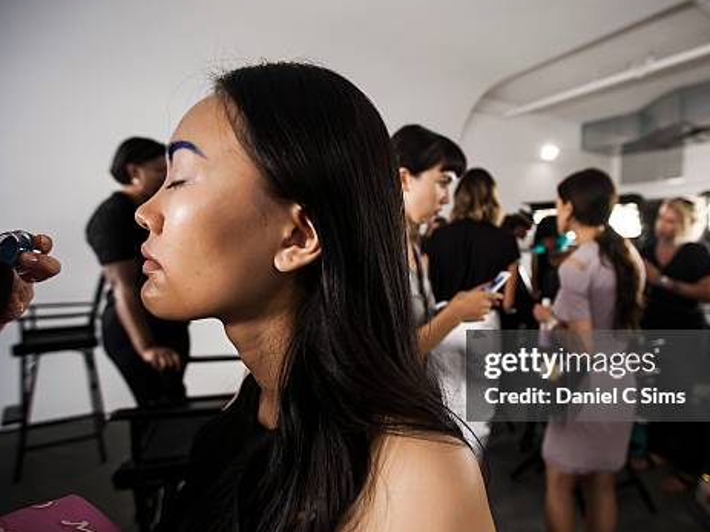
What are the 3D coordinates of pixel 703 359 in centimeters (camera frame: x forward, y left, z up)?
(246, -211, -57)

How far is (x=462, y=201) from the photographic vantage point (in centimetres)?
196

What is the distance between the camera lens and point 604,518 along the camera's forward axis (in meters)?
1.54

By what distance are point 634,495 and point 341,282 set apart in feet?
8.46

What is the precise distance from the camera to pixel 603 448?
59.3 inches

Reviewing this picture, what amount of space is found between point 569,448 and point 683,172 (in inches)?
234

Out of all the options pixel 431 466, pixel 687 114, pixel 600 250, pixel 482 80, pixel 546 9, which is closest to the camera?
pixel 431 466

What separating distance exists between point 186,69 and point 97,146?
96 cm

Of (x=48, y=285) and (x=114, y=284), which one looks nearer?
(x=114, y=284)

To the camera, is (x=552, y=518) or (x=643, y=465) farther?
(x=643, y=465)

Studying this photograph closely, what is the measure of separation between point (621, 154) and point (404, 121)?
20.1ft

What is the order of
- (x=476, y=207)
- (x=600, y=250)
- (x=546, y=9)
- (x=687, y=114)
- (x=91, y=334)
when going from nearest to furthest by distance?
(x=600, y=250) → (x=476, y=207) → (x=91, y=334) → (x=546, y=9) → (x=687, y=114)

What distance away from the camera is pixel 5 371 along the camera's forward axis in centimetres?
252

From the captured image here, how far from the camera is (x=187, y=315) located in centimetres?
56

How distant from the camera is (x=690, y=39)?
387cm

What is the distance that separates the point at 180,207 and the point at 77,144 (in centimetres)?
229

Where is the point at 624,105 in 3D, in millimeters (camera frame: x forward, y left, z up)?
(5618, -3673, 2186)

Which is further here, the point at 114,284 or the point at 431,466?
the point at 114,284

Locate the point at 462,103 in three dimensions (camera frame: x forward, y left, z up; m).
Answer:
(2.83, -0.72, 1.08)

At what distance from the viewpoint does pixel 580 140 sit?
628 centimetres

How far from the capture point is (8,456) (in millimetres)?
2360

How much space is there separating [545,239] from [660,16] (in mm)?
2263

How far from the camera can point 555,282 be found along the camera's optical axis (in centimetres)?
217
